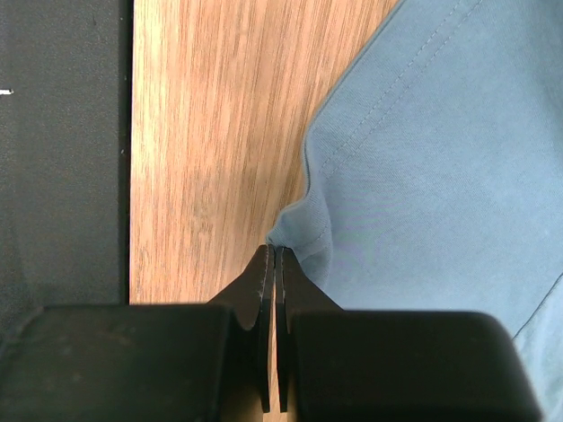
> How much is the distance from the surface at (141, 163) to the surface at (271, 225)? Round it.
6 cm.
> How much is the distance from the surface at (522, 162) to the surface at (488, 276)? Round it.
7 cm.
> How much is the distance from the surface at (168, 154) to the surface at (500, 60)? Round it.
14 cm.
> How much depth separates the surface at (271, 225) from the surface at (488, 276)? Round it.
3 cm.
